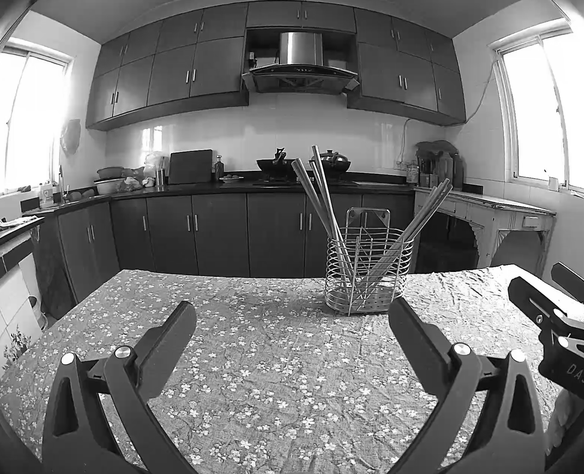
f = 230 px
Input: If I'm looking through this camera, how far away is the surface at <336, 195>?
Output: The camera is 1.47 m from the surface at <336, 195>.
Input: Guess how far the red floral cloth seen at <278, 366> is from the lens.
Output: I'd estimate 0.26 m.
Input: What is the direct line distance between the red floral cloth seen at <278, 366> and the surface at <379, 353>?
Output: Around 0.14 m.
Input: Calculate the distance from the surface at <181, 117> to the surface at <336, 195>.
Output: Estimated: 1.60 m.
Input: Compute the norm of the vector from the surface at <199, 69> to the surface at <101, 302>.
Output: About 1.79 m apart.
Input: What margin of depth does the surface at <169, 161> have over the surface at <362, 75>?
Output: 0.44 m behind.
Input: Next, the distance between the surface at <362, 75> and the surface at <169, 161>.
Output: My estimate is 1.83 m.
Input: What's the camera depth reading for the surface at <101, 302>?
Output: About 0.33 m.
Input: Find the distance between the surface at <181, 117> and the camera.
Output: 1.80 m or so.
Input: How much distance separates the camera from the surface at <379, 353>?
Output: The depth is 0.27 m.
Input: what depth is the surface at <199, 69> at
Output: About 1.35 m.
